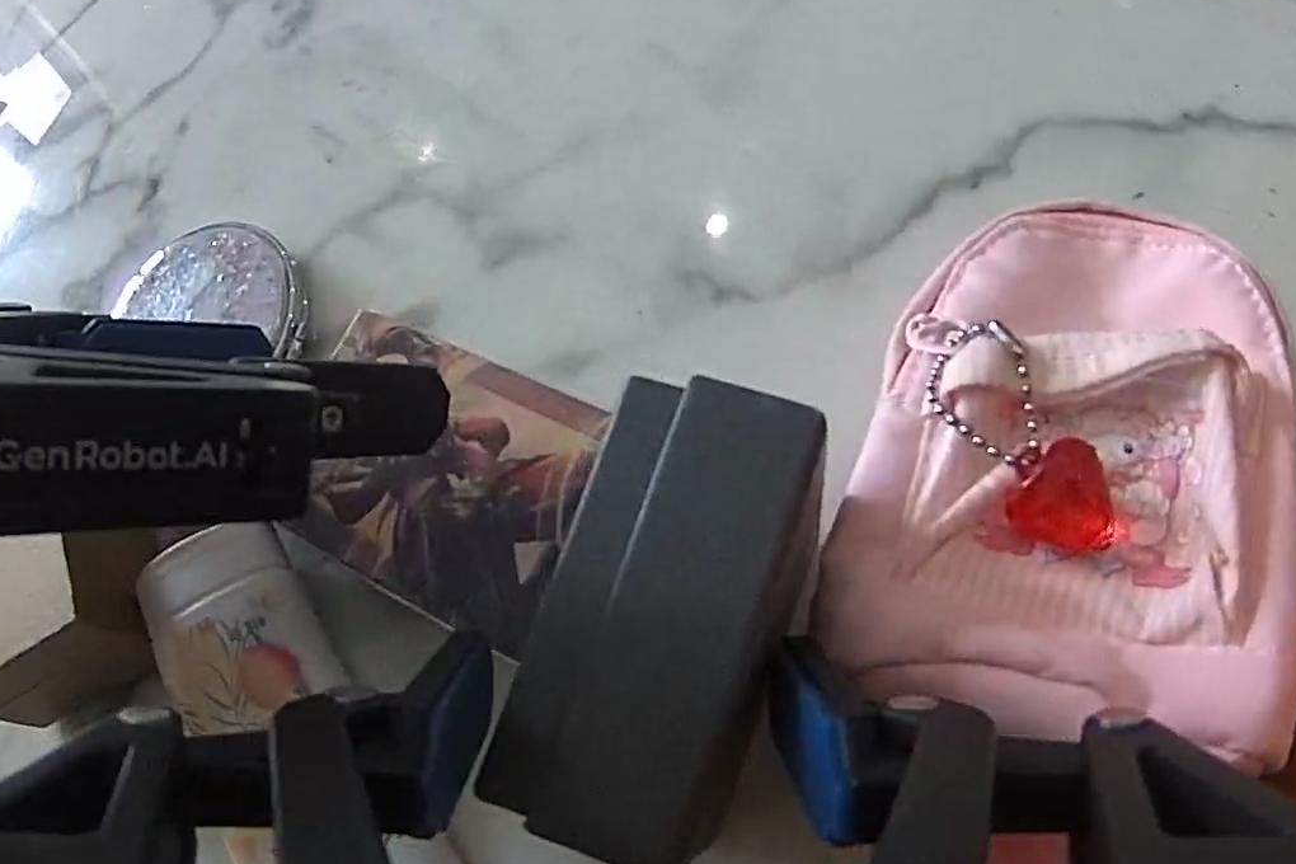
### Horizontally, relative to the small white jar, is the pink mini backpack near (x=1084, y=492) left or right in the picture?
right

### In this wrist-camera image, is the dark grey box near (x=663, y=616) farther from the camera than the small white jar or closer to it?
closer

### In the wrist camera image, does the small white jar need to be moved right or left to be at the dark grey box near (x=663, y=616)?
right

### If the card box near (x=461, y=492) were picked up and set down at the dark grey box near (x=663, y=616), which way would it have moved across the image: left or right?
right

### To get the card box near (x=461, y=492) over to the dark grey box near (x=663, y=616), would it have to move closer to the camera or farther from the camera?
closer

